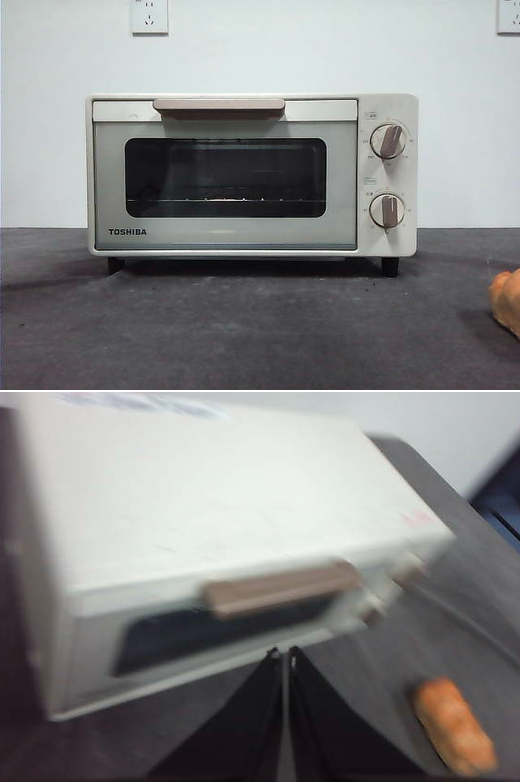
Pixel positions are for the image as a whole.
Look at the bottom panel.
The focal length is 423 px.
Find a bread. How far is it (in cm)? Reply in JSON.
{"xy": [452, 724], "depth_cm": 49.1}
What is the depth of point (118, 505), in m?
0.279
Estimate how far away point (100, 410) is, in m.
0.343
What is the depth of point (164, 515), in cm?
28.9
